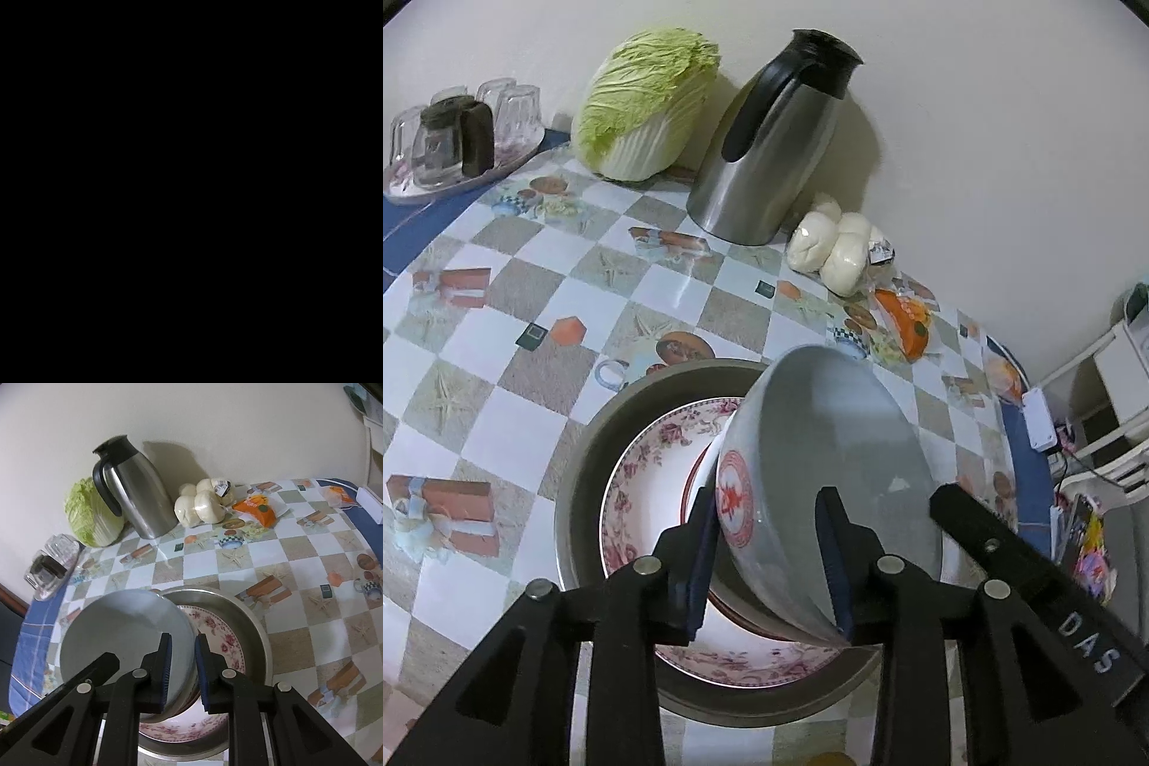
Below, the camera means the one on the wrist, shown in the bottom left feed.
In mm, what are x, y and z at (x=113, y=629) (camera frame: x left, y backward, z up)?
(77, -162, -53)

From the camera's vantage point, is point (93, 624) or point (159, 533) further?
point (159, 533)

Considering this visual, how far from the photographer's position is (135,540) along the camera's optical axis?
0.492 metres

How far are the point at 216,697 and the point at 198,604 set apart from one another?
19.1 centimetres

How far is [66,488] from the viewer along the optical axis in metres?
0.458

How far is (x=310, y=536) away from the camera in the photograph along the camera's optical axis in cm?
31.9

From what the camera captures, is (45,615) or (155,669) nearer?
(155,669)

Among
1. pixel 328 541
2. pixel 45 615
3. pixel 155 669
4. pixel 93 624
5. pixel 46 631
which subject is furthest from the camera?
pixel 45 615

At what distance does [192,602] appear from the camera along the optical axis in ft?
0.858

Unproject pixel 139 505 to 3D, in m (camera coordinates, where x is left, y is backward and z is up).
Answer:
(0.119, -0.400, 0.166)

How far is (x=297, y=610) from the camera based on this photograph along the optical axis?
24.5 centimetres

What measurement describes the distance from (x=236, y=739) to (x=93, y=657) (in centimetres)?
14.9

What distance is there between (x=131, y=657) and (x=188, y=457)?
493 millimetres

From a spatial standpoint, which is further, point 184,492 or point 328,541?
point 184,492

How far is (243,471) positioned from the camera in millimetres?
458

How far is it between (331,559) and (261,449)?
34.9 centimetres

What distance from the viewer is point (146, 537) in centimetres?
47.1

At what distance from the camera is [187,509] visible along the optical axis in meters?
0.397

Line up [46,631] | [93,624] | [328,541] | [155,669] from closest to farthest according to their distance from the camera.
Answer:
[155,669] → [93,624] → [328,541] → [46,631]

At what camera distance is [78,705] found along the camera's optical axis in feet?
0.152

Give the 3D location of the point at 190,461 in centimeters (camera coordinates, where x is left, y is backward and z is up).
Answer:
(-0.3, -44.0, 31.8)

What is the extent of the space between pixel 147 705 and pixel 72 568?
599 mm
